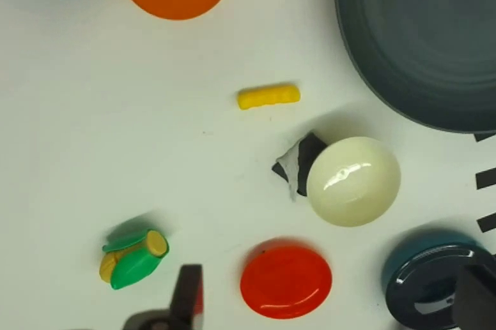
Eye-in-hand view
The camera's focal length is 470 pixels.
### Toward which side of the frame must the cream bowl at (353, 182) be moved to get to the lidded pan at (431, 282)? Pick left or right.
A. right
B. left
A

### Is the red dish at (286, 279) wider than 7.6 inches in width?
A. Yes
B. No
B

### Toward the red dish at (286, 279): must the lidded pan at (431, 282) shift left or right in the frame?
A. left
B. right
A

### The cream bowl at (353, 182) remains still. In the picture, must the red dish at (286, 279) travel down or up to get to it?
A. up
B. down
A

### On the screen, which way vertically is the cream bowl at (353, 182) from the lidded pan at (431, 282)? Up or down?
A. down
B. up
B

